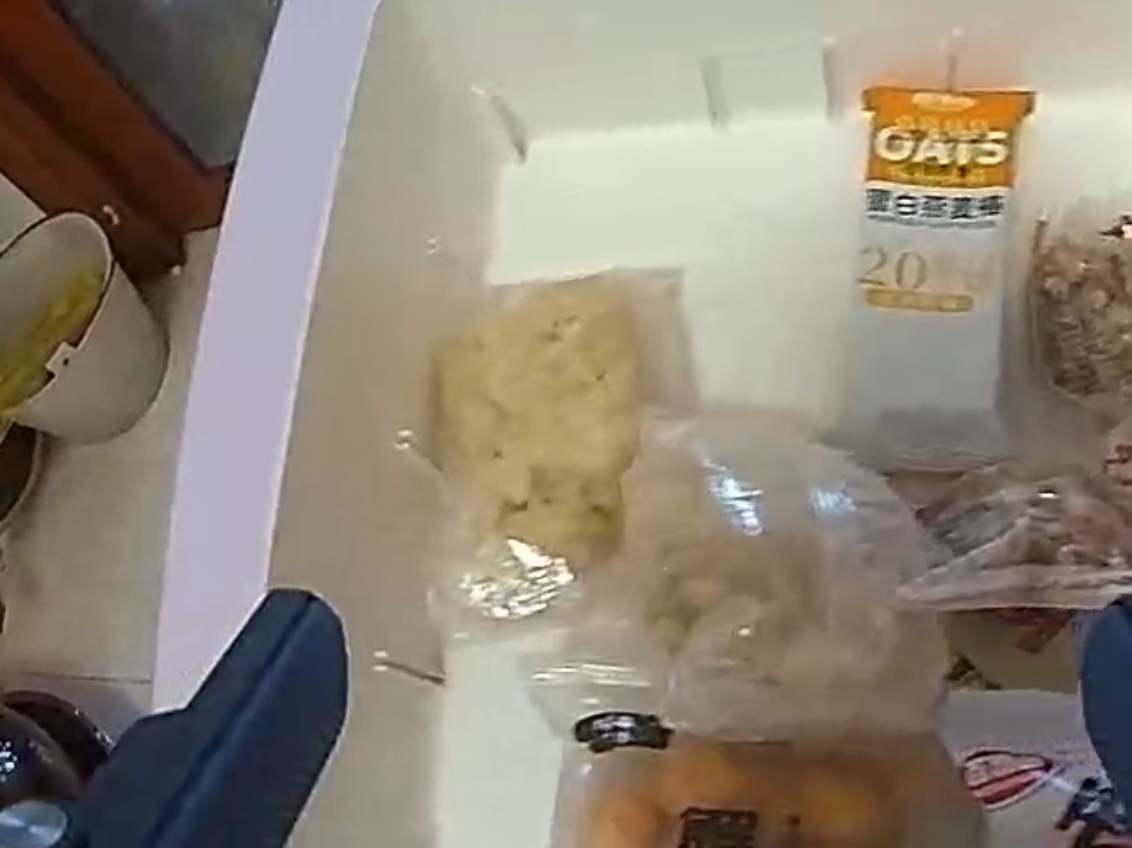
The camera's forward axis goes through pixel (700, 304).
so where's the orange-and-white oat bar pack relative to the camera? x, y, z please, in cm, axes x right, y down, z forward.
6.4, -1.8, 29.0
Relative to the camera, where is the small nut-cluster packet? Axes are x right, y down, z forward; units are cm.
10.6, -0.1, 26.4
